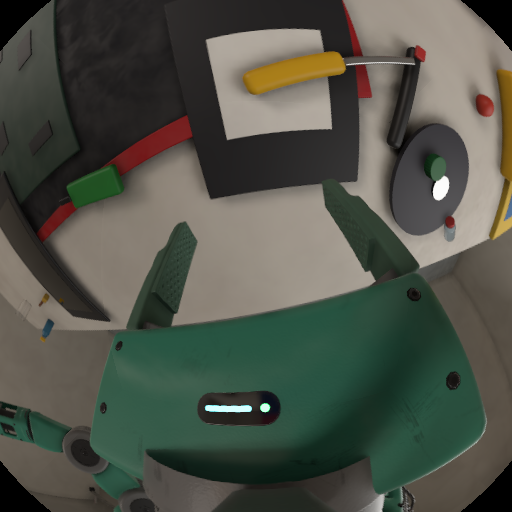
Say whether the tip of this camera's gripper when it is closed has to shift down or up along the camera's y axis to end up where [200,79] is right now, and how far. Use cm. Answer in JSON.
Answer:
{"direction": "up", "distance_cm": 13.6}

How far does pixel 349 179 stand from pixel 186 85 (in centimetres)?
20.6

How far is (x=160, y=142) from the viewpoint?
0.170m

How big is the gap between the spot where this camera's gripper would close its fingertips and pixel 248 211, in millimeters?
107

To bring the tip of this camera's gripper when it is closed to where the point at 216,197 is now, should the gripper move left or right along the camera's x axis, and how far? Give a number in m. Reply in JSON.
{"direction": "left", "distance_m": 0.045}

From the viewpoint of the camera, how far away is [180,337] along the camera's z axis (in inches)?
2.03

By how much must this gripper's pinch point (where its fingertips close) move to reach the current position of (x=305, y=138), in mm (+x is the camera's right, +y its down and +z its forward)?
(52, -90, 33)

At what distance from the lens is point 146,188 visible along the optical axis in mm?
216

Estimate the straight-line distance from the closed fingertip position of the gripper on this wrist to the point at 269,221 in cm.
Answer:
11.7

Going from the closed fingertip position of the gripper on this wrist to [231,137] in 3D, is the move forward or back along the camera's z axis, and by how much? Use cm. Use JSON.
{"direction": "forward", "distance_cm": 3.0}

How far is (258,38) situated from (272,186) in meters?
0.166

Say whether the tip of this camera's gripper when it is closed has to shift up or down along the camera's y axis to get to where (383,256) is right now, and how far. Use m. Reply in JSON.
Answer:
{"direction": "down", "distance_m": 0.032}

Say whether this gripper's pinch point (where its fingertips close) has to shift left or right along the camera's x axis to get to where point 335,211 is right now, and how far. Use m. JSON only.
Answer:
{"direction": "right", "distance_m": 0.051}

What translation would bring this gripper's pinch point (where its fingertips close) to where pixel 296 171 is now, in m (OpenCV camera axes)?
(0.046, -0.061, 0.058)

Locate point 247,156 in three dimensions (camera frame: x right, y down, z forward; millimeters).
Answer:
(-9, -104, 188)

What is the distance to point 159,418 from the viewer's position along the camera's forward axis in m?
0.033

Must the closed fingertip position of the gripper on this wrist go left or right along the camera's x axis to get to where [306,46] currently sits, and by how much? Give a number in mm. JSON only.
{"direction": "right", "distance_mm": 49}

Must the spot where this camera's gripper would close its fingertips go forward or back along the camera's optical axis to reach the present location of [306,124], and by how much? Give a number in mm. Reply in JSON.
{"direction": "forward", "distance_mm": 22}

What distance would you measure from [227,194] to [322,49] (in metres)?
0.195

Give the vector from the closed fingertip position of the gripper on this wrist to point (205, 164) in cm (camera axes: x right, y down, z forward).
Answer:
(-5.3, -6.6, 4.9)
